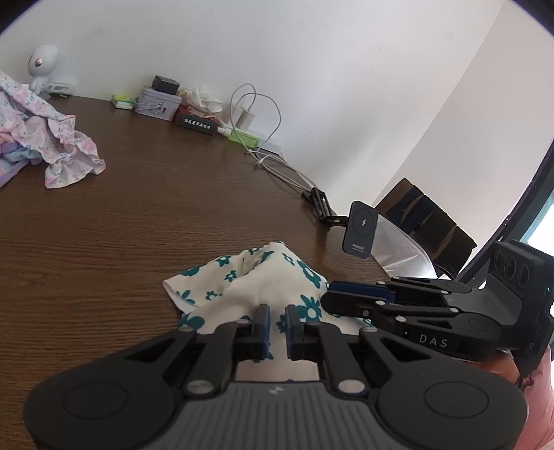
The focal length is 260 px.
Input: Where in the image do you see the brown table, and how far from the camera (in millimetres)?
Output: <139, 225>, 242 mm
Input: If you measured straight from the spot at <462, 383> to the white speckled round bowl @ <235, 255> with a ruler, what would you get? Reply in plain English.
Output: I can't find the white speckled round bowl in this picture.
